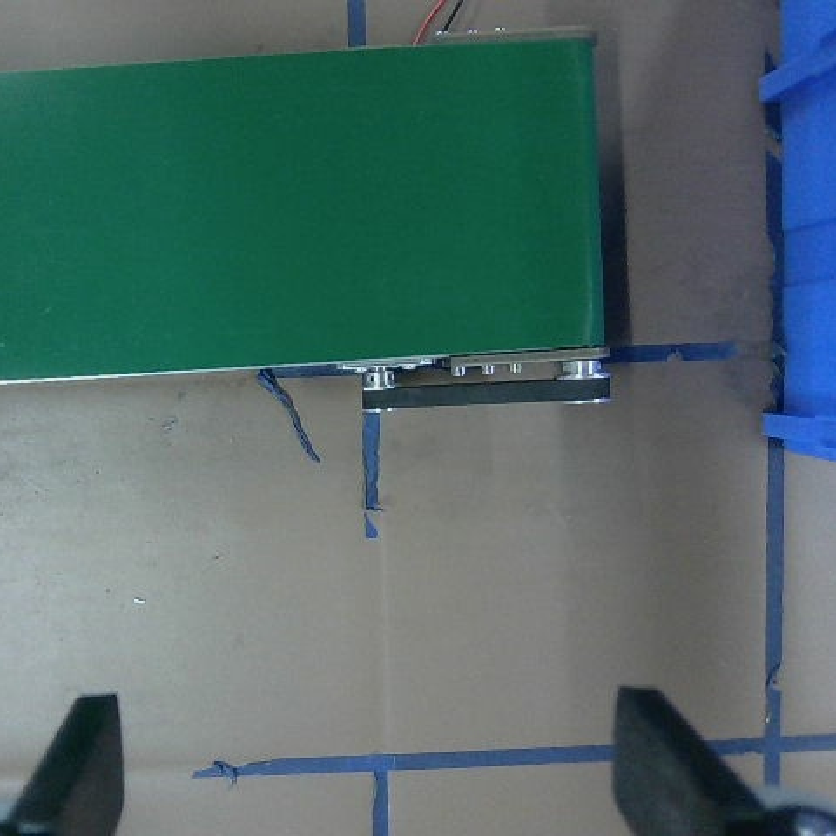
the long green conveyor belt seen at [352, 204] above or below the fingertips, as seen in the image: above
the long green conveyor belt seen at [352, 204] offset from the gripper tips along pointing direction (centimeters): 25.2
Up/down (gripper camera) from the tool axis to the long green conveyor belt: up
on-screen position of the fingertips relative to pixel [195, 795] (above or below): above
